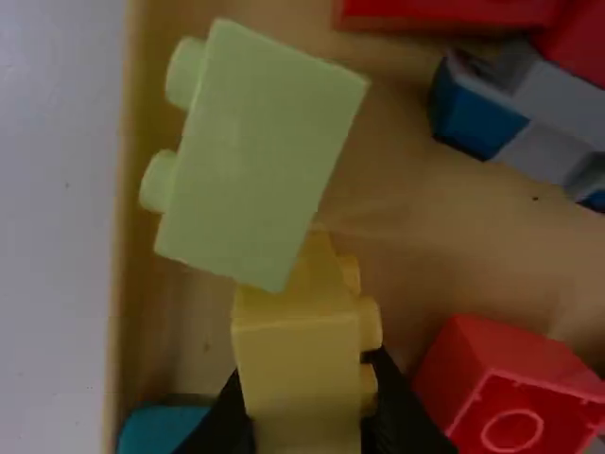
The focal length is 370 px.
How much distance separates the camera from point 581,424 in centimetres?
7.6

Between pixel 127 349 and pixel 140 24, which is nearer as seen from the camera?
pixel 140 24

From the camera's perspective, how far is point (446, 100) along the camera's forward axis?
0.063 meters

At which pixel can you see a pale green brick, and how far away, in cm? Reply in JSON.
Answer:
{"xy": [260, 156], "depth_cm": 4.9}

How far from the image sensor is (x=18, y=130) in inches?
3.10

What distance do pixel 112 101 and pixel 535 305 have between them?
0.111m

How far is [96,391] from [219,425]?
6.8cm

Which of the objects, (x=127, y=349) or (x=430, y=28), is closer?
(x=430, y=28)

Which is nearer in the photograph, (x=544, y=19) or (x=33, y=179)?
(x=544, y=19)

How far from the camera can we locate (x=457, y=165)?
0.080 m

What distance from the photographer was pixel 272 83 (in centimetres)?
4.6

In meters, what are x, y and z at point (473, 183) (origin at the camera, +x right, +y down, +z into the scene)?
(0.036, -0.011, 0.082)

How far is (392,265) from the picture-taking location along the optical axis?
89 millimetres

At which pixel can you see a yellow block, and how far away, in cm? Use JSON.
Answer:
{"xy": [298, 378], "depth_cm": 5.7}

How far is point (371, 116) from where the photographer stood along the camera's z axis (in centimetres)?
7.6

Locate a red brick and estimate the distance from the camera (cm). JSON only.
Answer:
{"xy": [506, 378], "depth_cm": 7.9}

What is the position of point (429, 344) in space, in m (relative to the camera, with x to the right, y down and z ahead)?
(0.032, 0.030, 0.098)

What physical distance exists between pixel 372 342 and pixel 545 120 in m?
0.047

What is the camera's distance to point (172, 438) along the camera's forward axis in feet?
0.311

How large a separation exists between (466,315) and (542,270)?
0.021 metres
